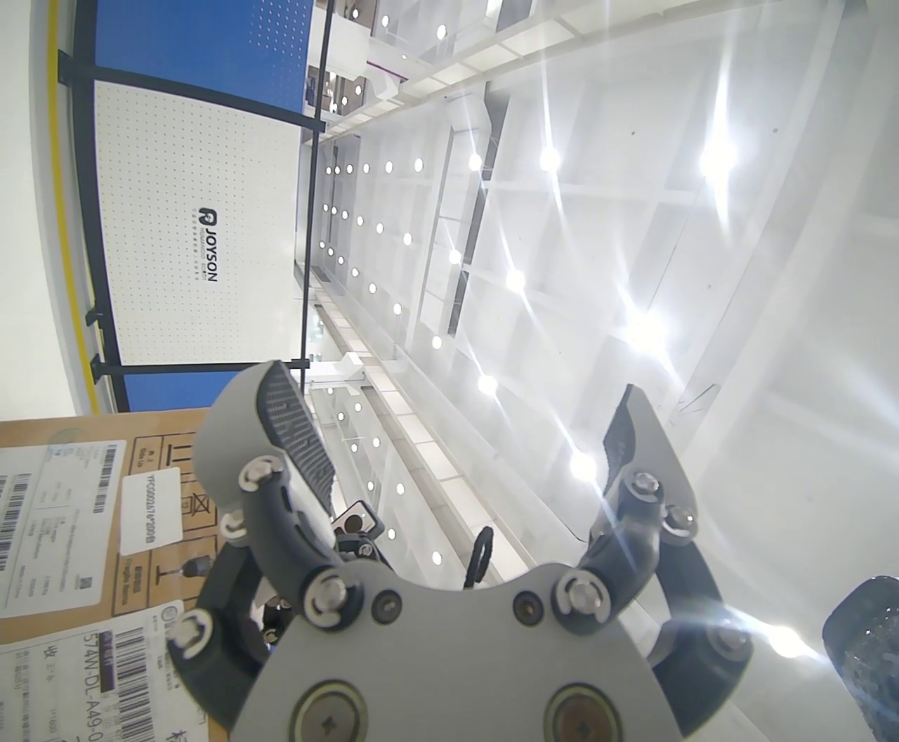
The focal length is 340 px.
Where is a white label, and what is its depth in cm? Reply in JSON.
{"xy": [151, 498], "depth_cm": 18.8}
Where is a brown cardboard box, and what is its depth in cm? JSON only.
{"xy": [142, 580], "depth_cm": 16.1}
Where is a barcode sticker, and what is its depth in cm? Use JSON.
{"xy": [116, 668], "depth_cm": 13.3}
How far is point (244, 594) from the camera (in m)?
0.075
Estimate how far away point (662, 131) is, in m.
3.208
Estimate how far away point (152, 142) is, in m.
1.527
